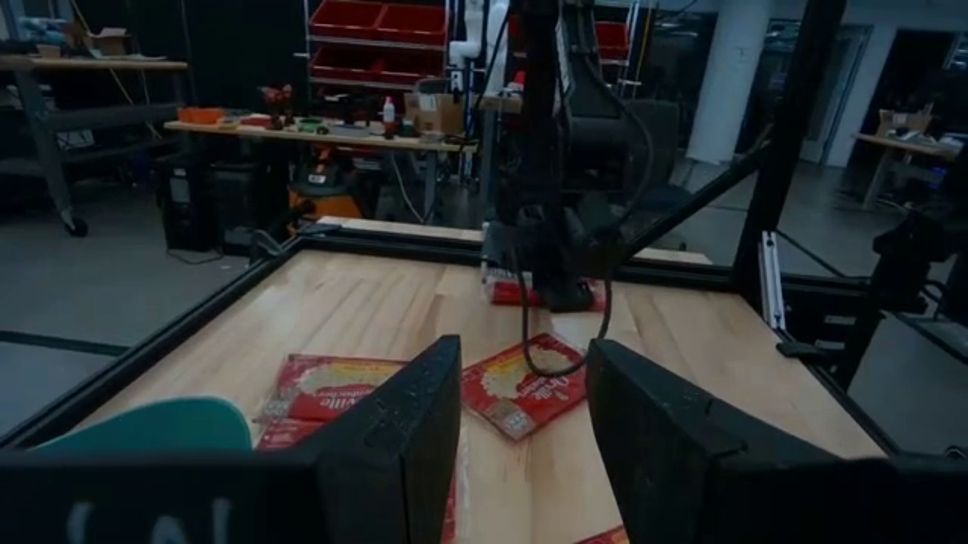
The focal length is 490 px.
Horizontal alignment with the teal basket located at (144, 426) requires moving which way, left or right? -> Left
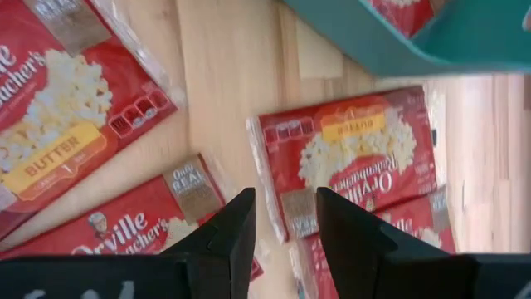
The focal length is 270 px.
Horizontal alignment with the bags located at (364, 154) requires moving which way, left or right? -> Right
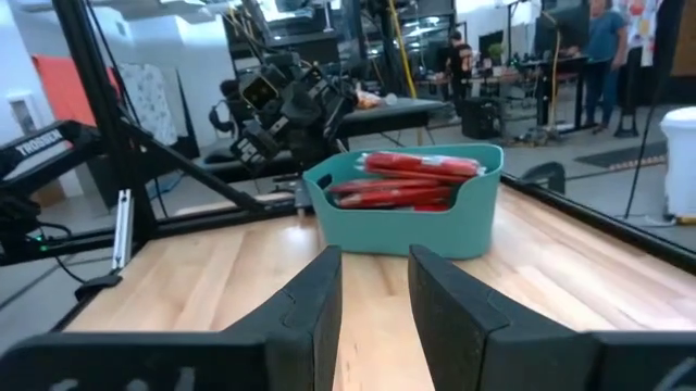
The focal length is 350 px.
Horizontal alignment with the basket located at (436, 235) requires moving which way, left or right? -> Right
